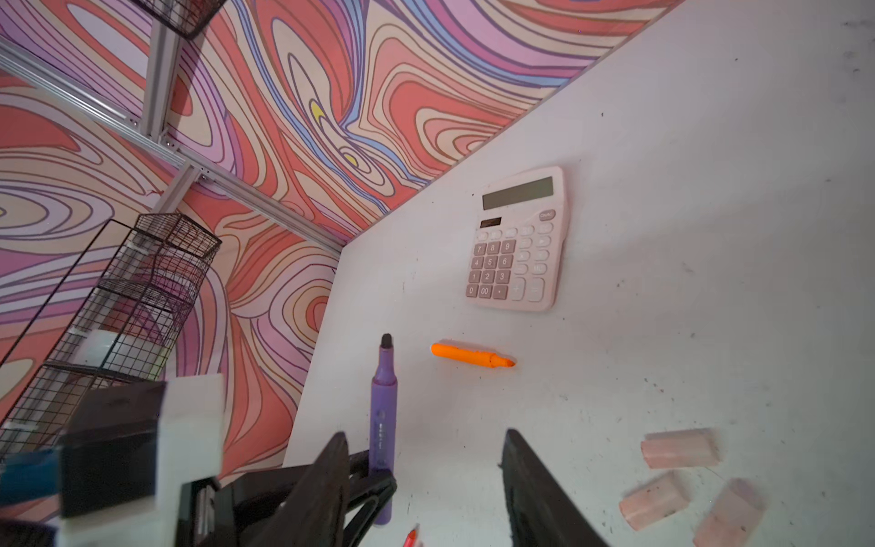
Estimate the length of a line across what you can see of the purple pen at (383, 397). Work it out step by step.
True size ≈ 7.7 cm
Opposite edges: (380, 469), (387, 334)
Apparent size = √((387 − 380)² + (469 − 334)²) = 135 px
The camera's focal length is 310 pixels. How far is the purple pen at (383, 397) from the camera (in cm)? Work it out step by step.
Depth = focal length × true size / apparent size = 310 × 7.7 / 135 = 17.7 cm
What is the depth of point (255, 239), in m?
0.746
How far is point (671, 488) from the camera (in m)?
0.193
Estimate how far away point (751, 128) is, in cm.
24.2
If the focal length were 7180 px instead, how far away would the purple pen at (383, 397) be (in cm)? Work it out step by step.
Depth = focal length × true size / apparent size = 7180 × 7.7 / 135 = 409.5 cm
